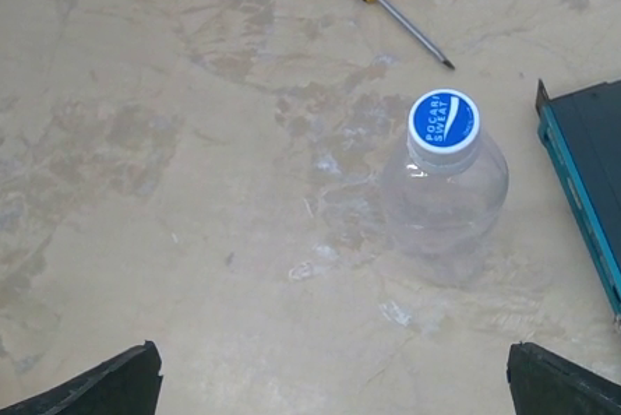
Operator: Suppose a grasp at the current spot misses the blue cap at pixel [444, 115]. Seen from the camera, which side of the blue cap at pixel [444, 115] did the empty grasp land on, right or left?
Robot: Left
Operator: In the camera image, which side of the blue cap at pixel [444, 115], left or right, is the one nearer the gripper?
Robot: Left
